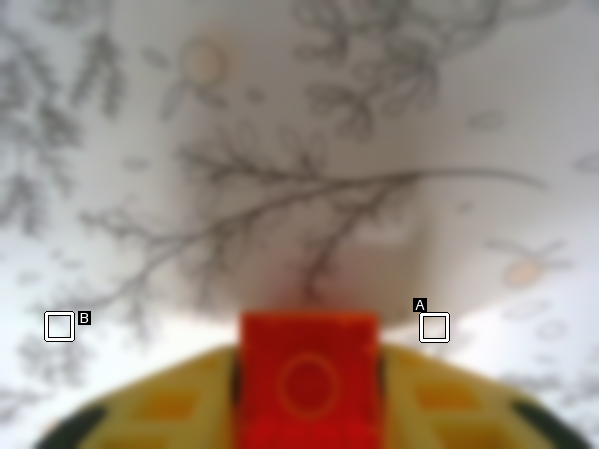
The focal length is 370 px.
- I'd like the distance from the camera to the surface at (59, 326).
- It's 10.9 centimeters away.
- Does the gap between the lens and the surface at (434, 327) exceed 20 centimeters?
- no
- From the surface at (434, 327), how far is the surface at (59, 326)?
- That's roughly 11.0 centimeters.
